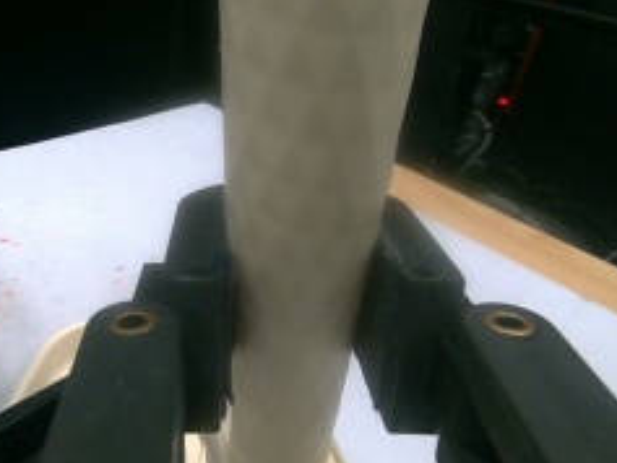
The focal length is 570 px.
Between pixel 121,251 and pixel 415,305, the lens is nearest to pixel 415,305.
The estimated depth of pixel 482,219 from the camera is 50.5 cm.
Pixel 344,102 sits 6.7 cm from the camera.
